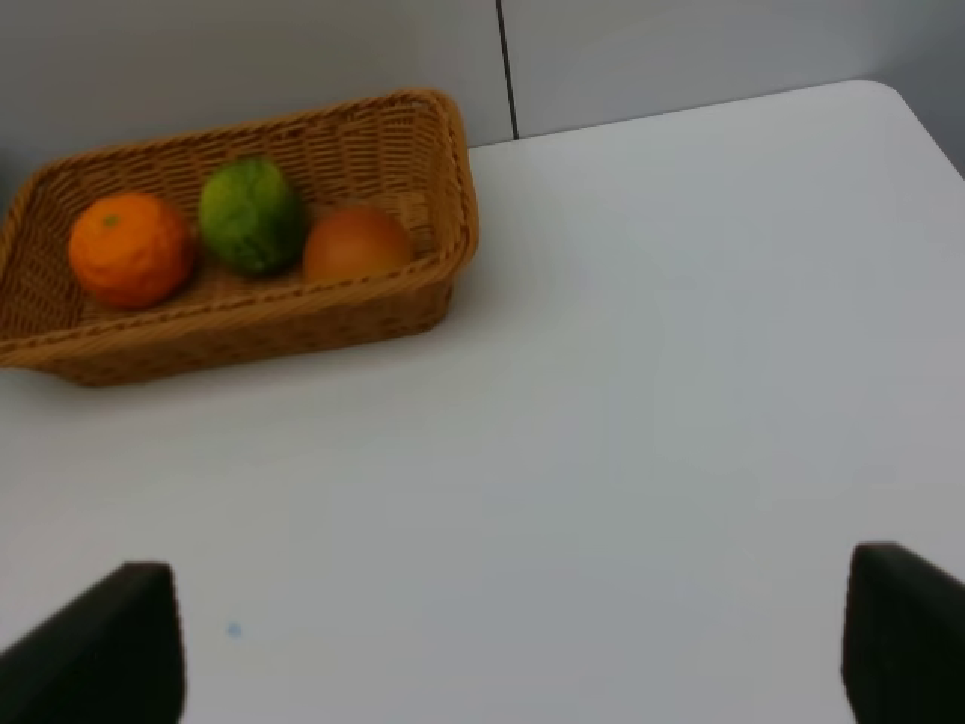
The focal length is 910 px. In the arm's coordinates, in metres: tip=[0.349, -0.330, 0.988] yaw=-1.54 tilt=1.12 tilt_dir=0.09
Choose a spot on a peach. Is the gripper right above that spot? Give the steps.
Peach: pixel (355, 246)
Where the gripper would land: below the image
Offset right in the image ≈ -0.104 m
Offset up in the image ≈ 0.347 m
Image right, in the arm's axes = (cos(yaw), sin(yaw)) = (cos(-1.54), sin(-1.54)) = (0.031, -1.000)
Image up, in the arm's axes = (-sin(yaw), cos(yaw)) = (1.000, 0.031)
Move = offset right * image right + offset up * image up = -0.104 * (0.031, -1.000) + 0.347 * (1.000, 0.031) = (0.344, 0.115) m
New position = tip + move = (0.349, -0.330) + (0.344, 0.115) = (0.693, -0.215) m
Length of the move = sqrt(0.344^2 + 0.115^2) = 0.363 m
Lined up (within 0.02 m)? 0.363 >= 0.02, so no
